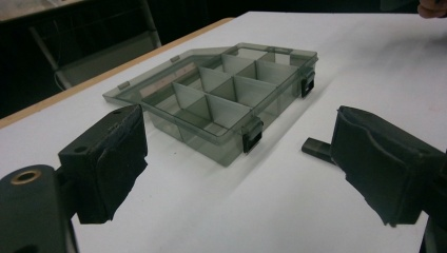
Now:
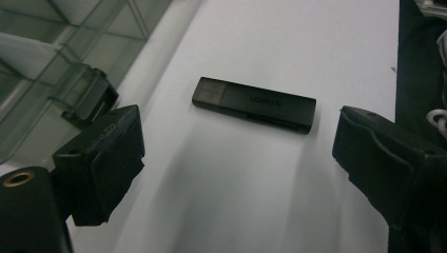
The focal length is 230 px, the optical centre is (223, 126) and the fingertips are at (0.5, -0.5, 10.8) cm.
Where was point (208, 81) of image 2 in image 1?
[312, 140]
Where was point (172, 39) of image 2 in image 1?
[292, 118]
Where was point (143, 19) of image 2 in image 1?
[280, 105]
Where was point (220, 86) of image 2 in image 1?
[319, 143]
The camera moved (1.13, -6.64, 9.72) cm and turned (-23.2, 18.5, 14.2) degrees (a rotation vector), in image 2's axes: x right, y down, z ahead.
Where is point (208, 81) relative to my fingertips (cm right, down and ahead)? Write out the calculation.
In image 1: (312, 140)
Lens distortion: small
Corrected for the turn = (312, 140) rotated by (23.2, -18.5, -14.2) degrees = (226, 32)
Parallax in y = 32 - 81 = -49 px
Pixels from centre = 32 - 126 = -94 px
Depth = (focal length × move down - pixels from centre × move ahead) / parallax = (230 × (-6.64) - (-94) × 9.72) / (-49) = (-1527.2 - (-913.68)) / (-49) = -613.52 / (-49) = 12.5 cm
Right of the camera = (x - centre x) × depth / focal length = (208 - 223) × 12.5 / 230 = -0.8 cm
Down from the camera = (y - centre y) × depth / focal length = (81 - 126) × 12.5 / 230 = -2.4 cm
From the fingertips = (right, down, depth) - fingertips = (-0.8, -2.4, 12.5) - (0.5, -0.5, 10.8) = (-1.3, -1.9, 1.7) cm
Between the fingers? no
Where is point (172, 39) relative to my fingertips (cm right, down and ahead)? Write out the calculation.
In image 1: (292, 118)
Lens distortion: small
Corrected for the turn = (292, 118) rotated by (23.2, -18.5, -14.2) degrees = (202, 11)
Parallax in x = 202 - 172 = 30 px
Pixels from centre = 202 - 223 = -21 px
Depth = (focal length × move right - pixels from centre × move ahead) / parallax = (230 × 1.13 - (-21) × 9.72) / 30 = (259.9 - (-204.12)) / 30 = 464.02 / 30 = 15.5 cm
Right of the camera = (x - centre x) × depth / focal length = (172 - 223) × 15.5 / 230 = -3.4 cm
Down from the camera = (y - centre y) × depth / focal length = (39 - 126) × 15.5 / 230 = -5.9 cm
From the fingertips = (right, down, depth) - fingertips = (-3.4, -5.9, 15.5) - (0.5, -0.5, 10.8) = (-3.9, -5.4, 4.7) cm
Between the fingers? no
